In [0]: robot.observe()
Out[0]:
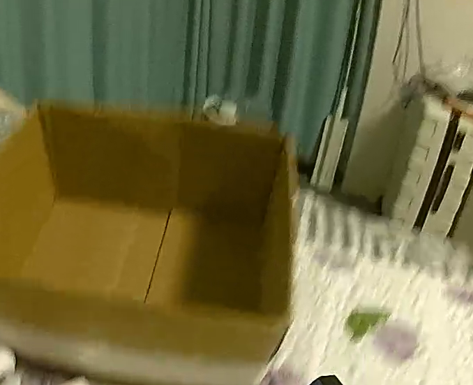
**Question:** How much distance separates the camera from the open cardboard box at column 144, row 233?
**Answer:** 36.9 centimeters.

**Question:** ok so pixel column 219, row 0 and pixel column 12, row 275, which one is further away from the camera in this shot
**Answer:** Pixel column 219, row 0.

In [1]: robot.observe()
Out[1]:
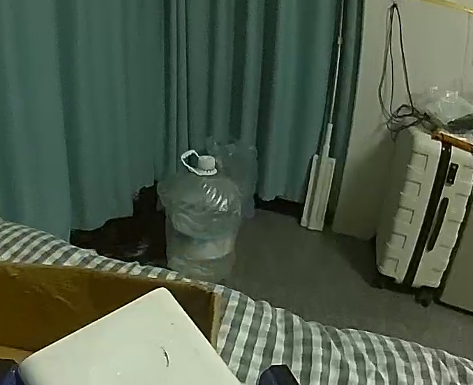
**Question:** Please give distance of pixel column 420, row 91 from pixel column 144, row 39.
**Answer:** 118.5 centimeters.

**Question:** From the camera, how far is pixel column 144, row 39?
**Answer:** 177.9 centimeters.

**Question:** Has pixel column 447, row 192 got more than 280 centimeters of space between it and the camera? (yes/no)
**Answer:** No.

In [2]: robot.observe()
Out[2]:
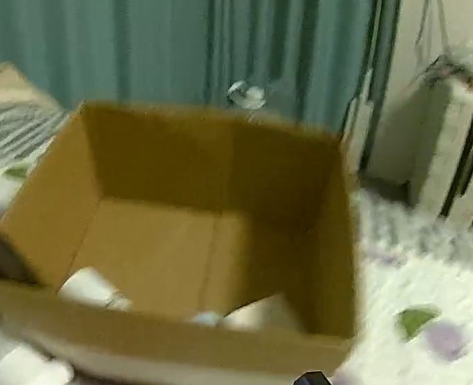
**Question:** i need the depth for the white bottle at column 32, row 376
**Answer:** 21.5 centimeters.

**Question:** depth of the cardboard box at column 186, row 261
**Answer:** 34.6 centimeters.

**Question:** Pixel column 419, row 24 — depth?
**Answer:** 166.5 centimeters.

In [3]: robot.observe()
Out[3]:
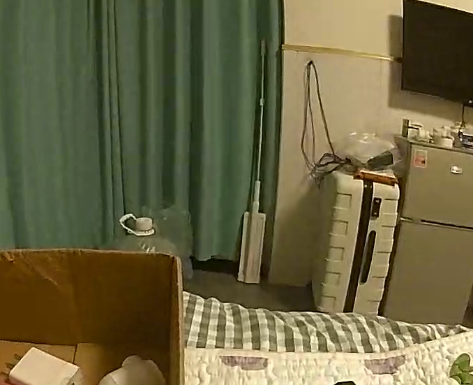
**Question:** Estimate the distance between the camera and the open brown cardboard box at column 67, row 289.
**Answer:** 33.0 centimeters.

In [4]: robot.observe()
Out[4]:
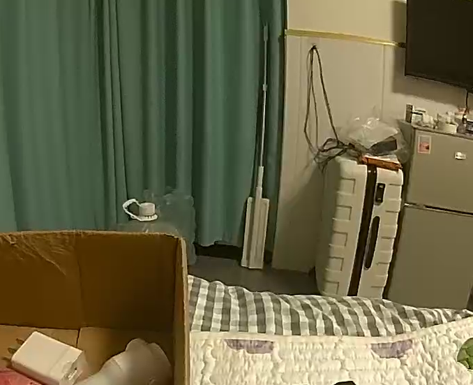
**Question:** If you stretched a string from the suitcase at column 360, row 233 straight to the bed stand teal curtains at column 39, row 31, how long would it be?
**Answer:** 144.0 centimeters.

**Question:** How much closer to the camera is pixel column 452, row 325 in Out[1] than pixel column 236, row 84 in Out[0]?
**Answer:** 65.2 centimeters.

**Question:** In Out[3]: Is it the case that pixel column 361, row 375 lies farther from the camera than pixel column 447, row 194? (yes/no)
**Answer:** No.

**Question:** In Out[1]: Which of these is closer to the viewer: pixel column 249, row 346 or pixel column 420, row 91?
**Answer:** Pixel column 249, row 346.

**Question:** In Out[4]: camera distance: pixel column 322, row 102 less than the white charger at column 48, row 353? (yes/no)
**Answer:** No.

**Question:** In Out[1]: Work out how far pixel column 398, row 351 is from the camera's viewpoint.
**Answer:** 37.4 centimeters.

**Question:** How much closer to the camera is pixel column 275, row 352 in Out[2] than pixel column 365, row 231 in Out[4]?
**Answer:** 138.0 centimeters.

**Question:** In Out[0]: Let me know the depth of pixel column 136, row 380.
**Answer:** 24.4 centimeters.

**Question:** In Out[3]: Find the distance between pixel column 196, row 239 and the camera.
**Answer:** 212.4 centimeters.

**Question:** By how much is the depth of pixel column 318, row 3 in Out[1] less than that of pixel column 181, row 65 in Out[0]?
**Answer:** 35.0 centimeters.

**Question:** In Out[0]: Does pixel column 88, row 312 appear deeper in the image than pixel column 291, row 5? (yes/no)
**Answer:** No.

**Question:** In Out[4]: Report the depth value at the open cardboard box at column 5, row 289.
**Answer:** 32.3 centimeters.

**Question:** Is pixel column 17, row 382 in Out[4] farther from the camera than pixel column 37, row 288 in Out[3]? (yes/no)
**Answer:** No.

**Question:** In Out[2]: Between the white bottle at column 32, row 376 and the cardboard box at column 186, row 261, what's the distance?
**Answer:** 16.0 centimeters.

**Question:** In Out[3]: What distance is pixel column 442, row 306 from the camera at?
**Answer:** 159.8 centimeters.

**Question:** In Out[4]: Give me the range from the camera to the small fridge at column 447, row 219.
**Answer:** 152.8 centimeters.

